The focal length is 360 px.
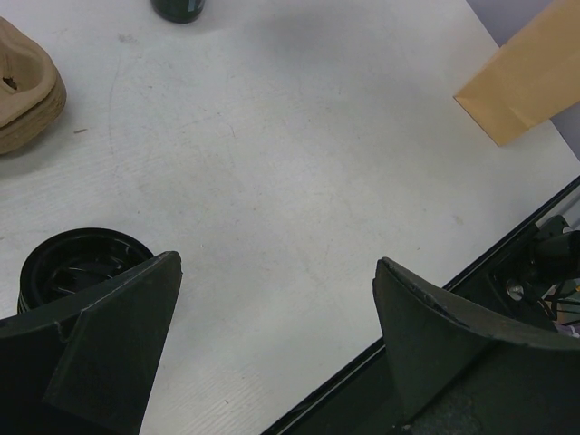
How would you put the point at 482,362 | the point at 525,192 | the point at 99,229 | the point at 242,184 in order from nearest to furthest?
1. the point at 482,362
2. the point at 99,229
3. the point at 242,184
4. the point at 525,192

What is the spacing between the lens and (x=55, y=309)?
8.6cm

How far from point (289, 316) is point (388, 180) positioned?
0.224 m

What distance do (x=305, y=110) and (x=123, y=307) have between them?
40.3 centimetres

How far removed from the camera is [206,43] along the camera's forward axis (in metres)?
0.440

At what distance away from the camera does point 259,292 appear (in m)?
0.370

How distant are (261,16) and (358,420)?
1.677ft

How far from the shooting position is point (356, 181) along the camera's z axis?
45.3 cm

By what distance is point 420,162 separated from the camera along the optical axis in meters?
0.500

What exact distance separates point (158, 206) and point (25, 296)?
6.07 inches

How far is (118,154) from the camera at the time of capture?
1.191 feet

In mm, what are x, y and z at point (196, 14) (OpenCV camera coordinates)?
(-111, -249, 426)

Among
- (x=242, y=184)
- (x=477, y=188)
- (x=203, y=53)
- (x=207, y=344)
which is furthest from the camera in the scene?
(x=477, y=188)

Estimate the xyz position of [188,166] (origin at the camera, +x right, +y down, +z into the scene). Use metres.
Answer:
(-0.107, -0.060, 0.385)

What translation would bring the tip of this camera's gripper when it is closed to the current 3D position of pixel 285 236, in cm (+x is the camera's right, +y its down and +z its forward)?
(0.3, 0.0, 24.9)

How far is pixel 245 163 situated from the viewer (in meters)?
0.409

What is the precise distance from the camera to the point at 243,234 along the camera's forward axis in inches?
15.06

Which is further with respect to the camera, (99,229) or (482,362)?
(99,229)

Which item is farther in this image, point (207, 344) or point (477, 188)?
point (477, 188)

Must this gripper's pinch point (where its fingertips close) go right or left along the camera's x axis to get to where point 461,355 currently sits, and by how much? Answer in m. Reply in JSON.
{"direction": "right", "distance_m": 0.041}

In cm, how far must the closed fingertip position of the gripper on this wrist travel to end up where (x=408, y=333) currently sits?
6.2

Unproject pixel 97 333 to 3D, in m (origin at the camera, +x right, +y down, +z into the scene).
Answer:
(-0.047, 0.027, 0.087)

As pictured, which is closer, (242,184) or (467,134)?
(242,184)

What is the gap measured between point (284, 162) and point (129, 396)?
1.137ft

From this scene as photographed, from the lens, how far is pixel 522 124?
0.525 metres

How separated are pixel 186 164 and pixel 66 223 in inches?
5.04

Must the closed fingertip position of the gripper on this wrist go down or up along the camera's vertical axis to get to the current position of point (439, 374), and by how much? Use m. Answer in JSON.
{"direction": "down", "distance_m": 0.019}
